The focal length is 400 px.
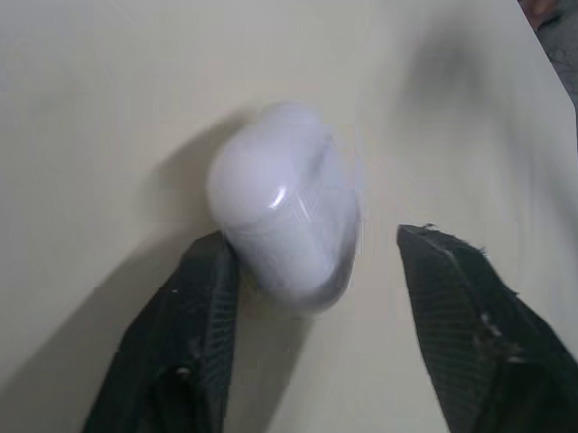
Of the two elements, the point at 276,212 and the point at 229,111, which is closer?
the point at 276,212

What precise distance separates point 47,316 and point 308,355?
6.2cm

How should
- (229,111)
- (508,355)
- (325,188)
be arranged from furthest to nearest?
(229,111) > (325,188) > (508,355)

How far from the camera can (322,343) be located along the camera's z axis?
10.9cm

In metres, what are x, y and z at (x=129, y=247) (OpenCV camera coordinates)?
(-0.034, 0.007, 0.086)

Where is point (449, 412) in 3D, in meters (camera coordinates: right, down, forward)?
(0.030, 0.036, 0.075)

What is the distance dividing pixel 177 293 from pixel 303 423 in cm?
5.5

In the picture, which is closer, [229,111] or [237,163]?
[237,163]

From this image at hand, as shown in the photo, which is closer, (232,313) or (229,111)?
(232,313)

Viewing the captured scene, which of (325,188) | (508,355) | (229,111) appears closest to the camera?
(508,355)

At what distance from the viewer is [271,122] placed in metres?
0.09

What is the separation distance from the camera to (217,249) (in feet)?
0.26

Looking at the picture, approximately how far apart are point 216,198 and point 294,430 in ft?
0.20

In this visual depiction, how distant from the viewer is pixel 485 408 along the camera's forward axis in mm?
65

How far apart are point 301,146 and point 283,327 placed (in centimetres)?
4.8

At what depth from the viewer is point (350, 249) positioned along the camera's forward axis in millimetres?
91

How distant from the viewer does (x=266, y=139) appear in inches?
3.19

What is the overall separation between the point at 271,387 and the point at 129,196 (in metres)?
0.06

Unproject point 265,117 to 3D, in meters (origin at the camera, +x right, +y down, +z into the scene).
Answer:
(-0.005, -0.022, 0.089)

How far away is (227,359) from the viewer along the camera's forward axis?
74 millimetres

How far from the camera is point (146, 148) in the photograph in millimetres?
93

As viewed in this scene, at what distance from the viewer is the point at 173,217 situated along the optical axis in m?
0.09
